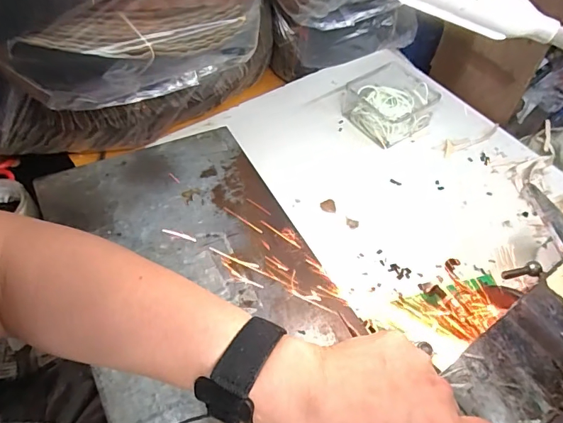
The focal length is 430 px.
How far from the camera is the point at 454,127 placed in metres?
0.620

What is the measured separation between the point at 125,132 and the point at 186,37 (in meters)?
0.230

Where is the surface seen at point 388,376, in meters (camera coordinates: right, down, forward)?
(0.058, 0.090, 0.236)

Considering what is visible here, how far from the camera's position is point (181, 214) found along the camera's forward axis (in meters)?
0.519

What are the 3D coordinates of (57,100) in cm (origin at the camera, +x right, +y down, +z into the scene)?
(-23.2, -11.5, 44.7)

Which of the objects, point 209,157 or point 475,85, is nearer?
point 209,157

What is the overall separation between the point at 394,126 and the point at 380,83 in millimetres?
90

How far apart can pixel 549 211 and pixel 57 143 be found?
23.28 inches

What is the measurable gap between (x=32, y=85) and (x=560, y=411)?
20.12 inches

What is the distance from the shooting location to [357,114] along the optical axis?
621mm

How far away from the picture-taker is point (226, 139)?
1.930 ft

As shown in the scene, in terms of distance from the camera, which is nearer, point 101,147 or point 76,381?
point 101,147

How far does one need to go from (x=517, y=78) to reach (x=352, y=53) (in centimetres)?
109.7

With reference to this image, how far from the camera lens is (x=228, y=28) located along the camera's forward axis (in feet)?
1.547

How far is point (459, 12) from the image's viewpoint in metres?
0.217

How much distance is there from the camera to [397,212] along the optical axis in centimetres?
53.9

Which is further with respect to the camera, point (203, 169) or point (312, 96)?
point (312, 96)

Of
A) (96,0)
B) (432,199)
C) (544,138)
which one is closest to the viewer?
(96,0)

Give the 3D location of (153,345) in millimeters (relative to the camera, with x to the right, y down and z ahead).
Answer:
(-72, 75, 242)

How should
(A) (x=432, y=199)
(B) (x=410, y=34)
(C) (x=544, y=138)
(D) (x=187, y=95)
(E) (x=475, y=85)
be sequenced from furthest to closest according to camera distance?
(E) (x=475, y=85) > (C) (x=544, y=138) > (B) (x=410, y=34) > (D) (x=187, y=95) > (A) (x=432, y=199)

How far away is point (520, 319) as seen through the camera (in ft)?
1.016

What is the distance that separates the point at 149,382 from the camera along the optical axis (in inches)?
15.94

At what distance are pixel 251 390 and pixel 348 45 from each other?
59.9 centimetres
